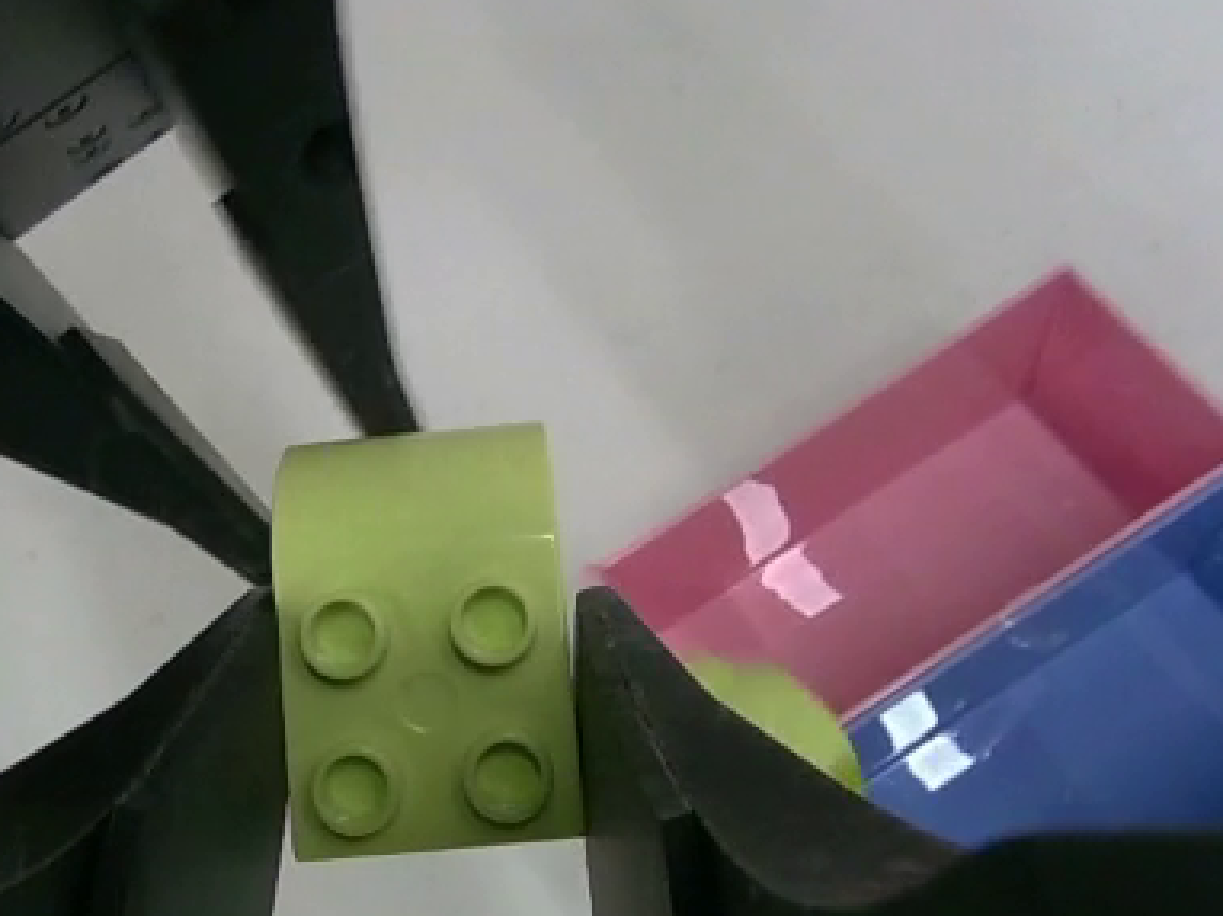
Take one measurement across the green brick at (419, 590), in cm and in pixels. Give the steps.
True span ≈ 4.6 cm
Edges: (408, 438), (439, 846)
Span in pixels = √((439 − 408)² + (846 − 438)²) = 409 px
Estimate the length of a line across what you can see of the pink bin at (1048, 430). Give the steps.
True span ≈ 15.8 cm
Edges: (707, 653), (1166, 359)
Span in pixels = √((1166 − 707)² + (653 − 359)²) = 545 px
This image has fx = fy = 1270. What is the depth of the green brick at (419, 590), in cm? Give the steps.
Depth = focal length × true span ÷ span in pixels = 1270 × 4.6 ÷ 409 = 14.3 cm
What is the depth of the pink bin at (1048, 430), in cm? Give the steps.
Depth = focal length × true span ÷ span in pixels = 1270 × 15.8 ÷ 545 = 36.8 cm
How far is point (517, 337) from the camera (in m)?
0.481
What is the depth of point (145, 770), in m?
0.091
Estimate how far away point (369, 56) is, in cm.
56.8
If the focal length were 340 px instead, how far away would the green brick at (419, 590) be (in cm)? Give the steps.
Depth = focal length × true span ÷ span in pixels = 340 × 4.6 ÷ 409 = 3.8 cm
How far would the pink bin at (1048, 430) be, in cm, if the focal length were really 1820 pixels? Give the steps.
Depth = focal length × true span ÷ span in pixels = 1820 × 15.8 ÷ 545 = 52.8 cm
